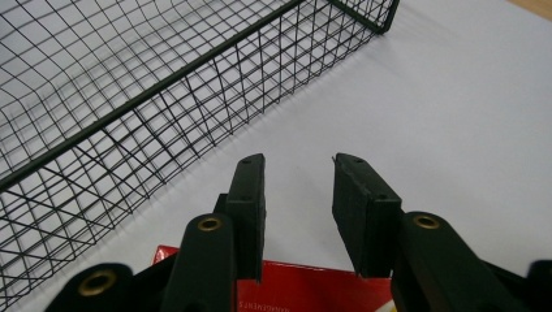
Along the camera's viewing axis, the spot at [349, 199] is 0.08 m out.
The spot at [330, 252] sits 0.16 m from the camera.
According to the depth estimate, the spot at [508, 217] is 0.16 m from the camera.
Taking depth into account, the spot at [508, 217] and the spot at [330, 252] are 0.11 m apart.
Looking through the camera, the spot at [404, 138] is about 0.19 m away.
